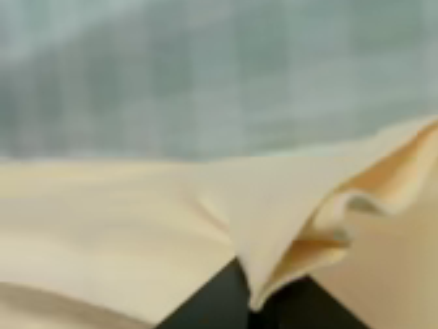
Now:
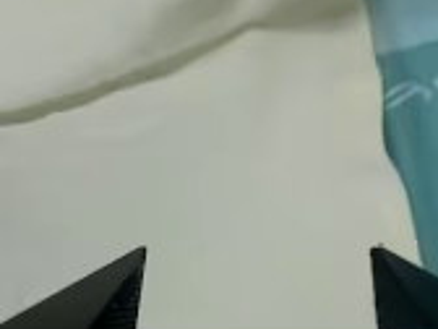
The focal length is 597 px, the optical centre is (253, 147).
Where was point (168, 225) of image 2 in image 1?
out of view
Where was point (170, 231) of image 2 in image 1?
out of view
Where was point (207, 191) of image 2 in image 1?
out of view
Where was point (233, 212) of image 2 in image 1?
out of view
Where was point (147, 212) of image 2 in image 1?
out of view
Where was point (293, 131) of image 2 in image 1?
out of view
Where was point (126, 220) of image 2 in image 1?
out of view
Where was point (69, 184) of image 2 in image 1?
out of view
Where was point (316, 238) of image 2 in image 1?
out of view
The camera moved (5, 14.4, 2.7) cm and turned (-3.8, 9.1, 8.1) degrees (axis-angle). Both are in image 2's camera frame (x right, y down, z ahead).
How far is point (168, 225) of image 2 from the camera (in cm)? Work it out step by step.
Same point in image 1: out of view, so can't triangulate
Depth ≈ 34.6 cm
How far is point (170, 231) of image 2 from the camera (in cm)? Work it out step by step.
Same point in image 1: out of view, so can't triangulate
Depth ≈ 34.6 cm
